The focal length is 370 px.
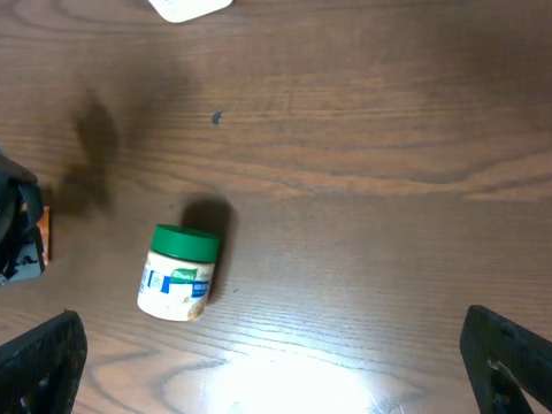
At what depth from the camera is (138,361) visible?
1.380 ft

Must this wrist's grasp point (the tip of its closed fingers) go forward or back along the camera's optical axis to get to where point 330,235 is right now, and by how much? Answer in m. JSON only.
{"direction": "forward", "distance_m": 0.281}

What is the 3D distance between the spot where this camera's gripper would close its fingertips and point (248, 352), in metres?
0.318

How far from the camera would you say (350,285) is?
368 mm

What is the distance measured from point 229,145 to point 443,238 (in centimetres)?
23.6

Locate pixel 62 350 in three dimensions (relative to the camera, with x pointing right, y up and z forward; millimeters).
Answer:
(-50, -34, 86)

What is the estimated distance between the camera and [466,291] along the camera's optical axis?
342 millimetres

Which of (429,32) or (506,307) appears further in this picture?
(429,32)

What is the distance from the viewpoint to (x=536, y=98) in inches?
13.28

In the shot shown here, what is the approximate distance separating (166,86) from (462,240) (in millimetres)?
358

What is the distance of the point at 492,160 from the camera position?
34.3 cm

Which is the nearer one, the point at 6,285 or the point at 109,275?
the point at 109,275

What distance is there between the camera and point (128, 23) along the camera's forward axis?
45.6cm

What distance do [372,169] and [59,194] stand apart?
1.253 feet

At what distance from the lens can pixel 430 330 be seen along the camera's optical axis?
0.347 metres

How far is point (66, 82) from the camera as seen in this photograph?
0.474 m

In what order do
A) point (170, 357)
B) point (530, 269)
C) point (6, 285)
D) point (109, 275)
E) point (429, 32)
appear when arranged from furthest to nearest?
point (6, 285), point (109, 275), point (170, 357), point (429, 32), point (530, 269)

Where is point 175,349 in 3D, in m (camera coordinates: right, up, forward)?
(-0.112, -0.157, 0.410)

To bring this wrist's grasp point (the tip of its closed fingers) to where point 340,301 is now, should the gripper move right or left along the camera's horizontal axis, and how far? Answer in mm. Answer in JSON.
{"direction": "right", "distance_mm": 66}

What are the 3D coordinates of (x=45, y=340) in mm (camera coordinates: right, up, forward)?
(-50, -29, 79)

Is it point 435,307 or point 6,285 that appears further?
point 6,285

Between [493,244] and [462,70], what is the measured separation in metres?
0.165

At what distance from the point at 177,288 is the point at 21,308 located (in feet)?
0.890

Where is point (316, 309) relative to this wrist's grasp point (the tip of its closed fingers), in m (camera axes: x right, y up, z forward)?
(0.043, -0.068, 0.279)

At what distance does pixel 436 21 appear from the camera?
14.32 inches

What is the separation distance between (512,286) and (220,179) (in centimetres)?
29.8

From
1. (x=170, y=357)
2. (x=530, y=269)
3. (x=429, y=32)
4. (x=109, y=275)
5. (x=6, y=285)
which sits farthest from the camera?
(x=6, y=285)
